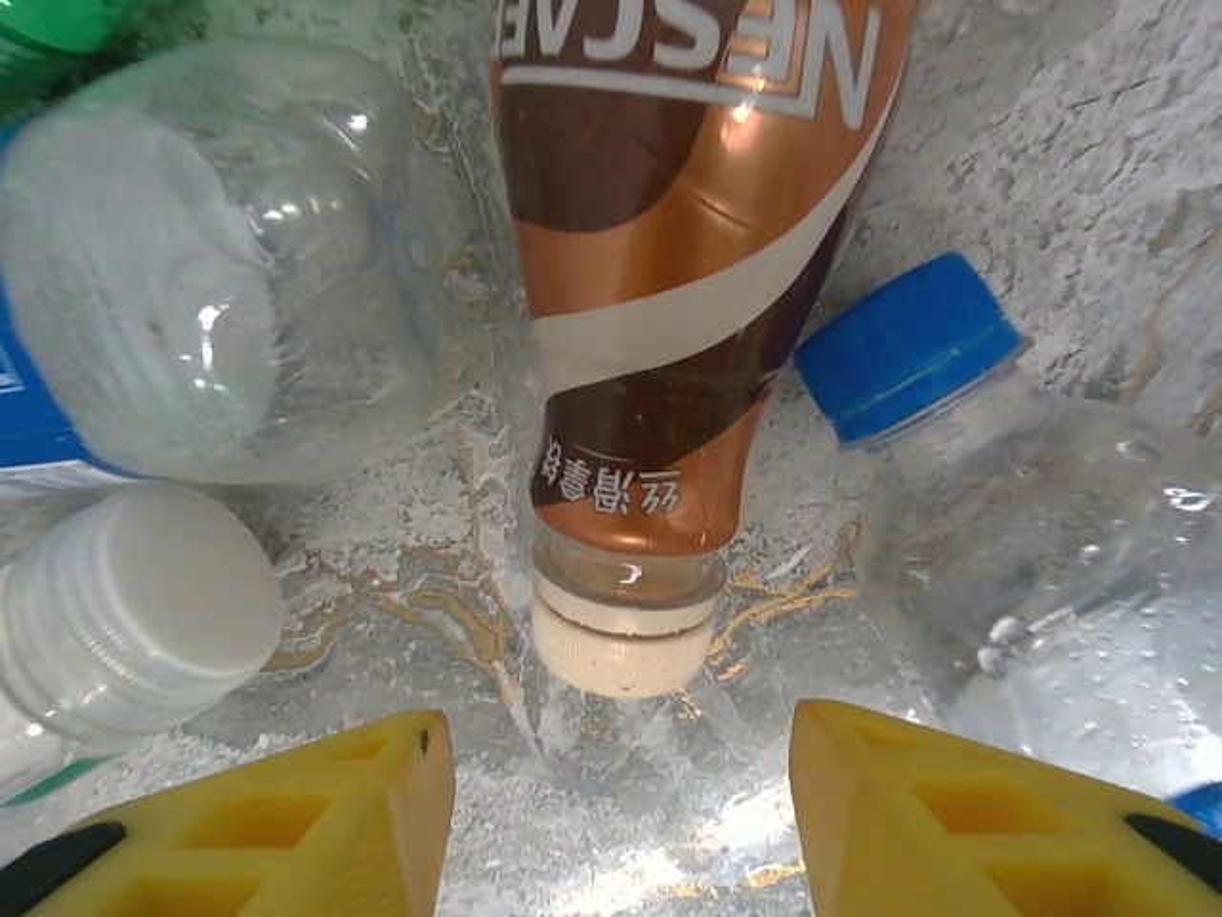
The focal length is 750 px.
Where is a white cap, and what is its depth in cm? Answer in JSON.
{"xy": [146, 606], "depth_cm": 11.6}
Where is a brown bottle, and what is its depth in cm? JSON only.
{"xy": [690, 142], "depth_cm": 8.4}
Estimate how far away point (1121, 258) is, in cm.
13.0
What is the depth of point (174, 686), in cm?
12.0
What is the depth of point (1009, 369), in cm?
10.7
